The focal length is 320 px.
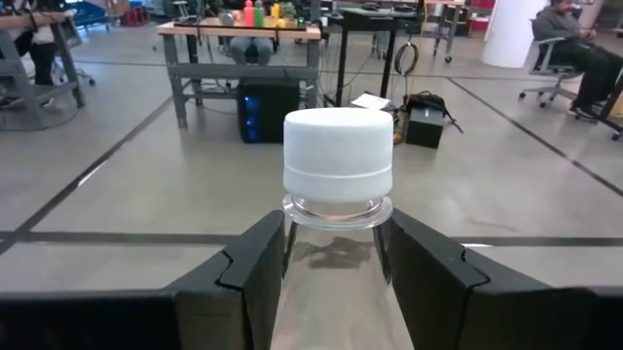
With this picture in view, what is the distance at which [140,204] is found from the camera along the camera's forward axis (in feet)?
6.12

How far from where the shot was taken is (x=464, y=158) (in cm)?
258.4

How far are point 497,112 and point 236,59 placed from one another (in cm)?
292.7

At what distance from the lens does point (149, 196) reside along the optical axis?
1.94m

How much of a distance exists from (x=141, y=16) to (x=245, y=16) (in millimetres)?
4990

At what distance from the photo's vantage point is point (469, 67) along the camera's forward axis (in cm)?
525.1

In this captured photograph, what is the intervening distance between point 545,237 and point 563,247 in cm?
9.1

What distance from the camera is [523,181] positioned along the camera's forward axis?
2.32 meters

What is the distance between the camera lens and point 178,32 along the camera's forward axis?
2343 mm

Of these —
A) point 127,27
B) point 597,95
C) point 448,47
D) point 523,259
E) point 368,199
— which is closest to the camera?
point 368,199

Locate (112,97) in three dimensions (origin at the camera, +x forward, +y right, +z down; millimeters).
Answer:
(3324, -2090, -791)

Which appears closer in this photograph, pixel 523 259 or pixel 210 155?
pixel 523 259

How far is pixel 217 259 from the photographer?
7.1cm

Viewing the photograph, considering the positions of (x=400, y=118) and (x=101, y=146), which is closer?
(x=101, y=146)

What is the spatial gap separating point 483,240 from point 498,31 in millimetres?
4676

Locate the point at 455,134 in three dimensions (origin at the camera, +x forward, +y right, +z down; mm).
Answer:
(2998, 1381, -359)

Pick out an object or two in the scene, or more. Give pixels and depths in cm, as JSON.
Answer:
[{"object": "white cap", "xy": [337, 155], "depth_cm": 9.8}]

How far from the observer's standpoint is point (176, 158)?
7.653 feet
